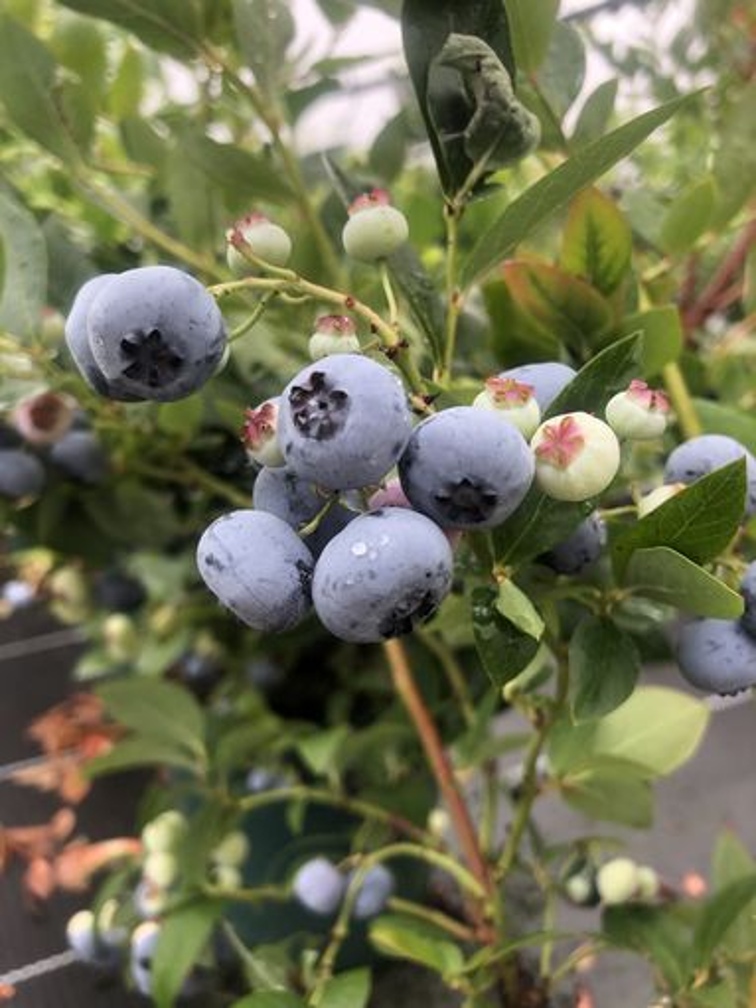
Where along the depth axis is the small green leaf located at <561, 190>, counting from the camera? (Unit: centimeters) Say it as you would aloud.
nineteen centimetres
How wide is the pale green berry located at <575, 456> where the fingers would close on it? (Unit: centimeters) Say it as you would aloud.
one centimetre
